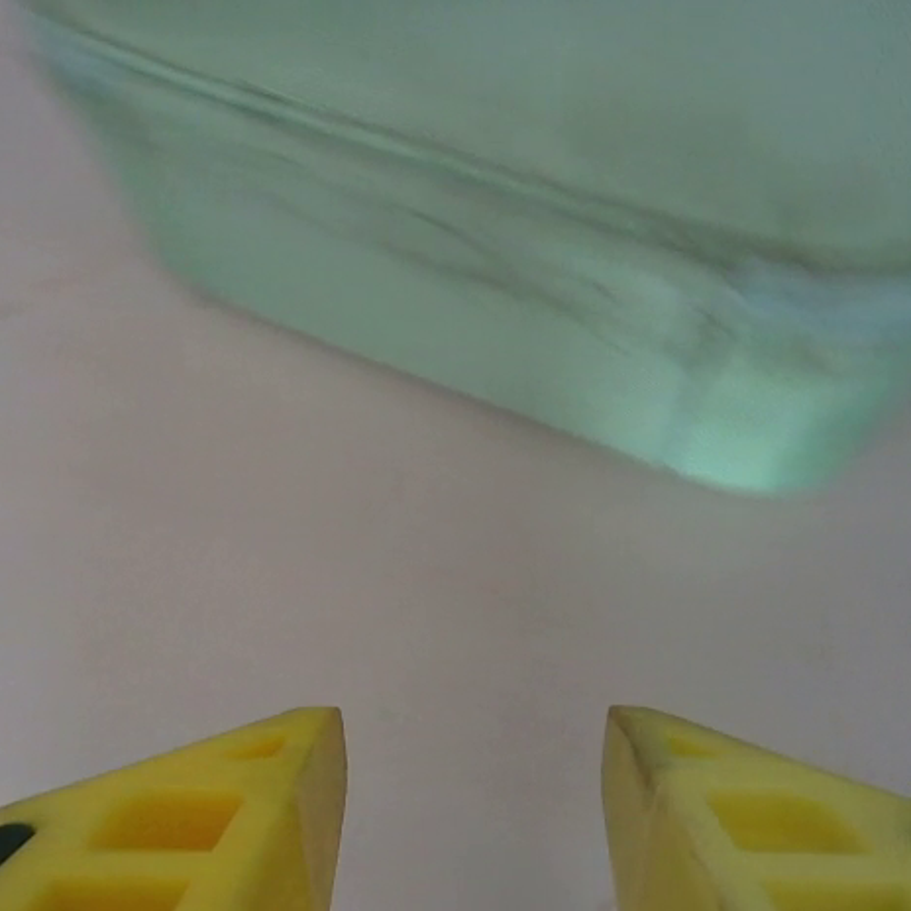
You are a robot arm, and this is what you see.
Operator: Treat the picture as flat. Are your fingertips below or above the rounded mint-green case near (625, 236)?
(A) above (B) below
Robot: (B) below
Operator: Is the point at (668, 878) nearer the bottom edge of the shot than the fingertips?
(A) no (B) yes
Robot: (B) yes
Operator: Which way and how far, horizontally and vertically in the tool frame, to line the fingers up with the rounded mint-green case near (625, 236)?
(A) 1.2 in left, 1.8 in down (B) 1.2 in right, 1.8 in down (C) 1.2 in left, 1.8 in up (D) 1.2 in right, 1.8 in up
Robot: (D) 1.2 in right, 1.8 in up
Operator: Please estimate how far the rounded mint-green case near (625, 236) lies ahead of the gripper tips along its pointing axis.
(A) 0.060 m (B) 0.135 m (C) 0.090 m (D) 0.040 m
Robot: (C) 0.090 m
